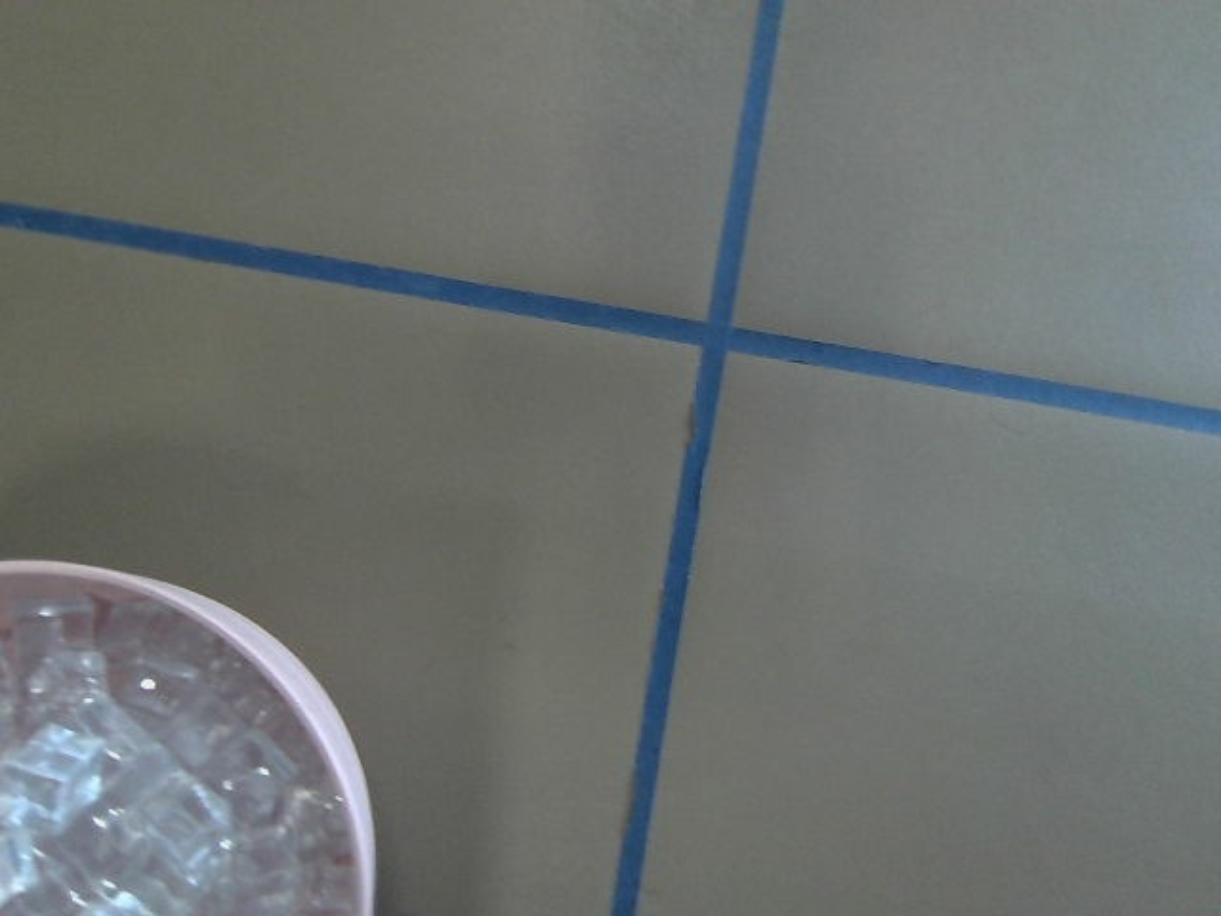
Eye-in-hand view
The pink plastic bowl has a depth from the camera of 11 inches.
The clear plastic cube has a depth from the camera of 12 inches.
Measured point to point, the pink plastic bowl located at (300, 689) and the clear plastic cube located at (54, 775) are 4 inches apart.
